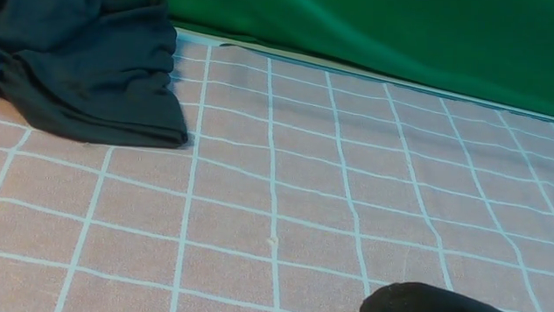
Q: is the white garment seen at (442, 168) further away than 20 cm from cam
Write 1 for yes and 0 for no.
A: I don't see the white garment anywhere in the frame.
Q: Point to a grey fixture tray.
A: I don't see any grey fixture tray in this image.
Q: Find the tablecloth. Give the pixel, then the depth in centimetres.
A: (22, 226), 36 cm
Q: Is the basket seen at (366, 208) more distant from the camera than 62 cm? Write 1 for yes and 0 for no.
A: I don't see the basket anywhere in the frame.
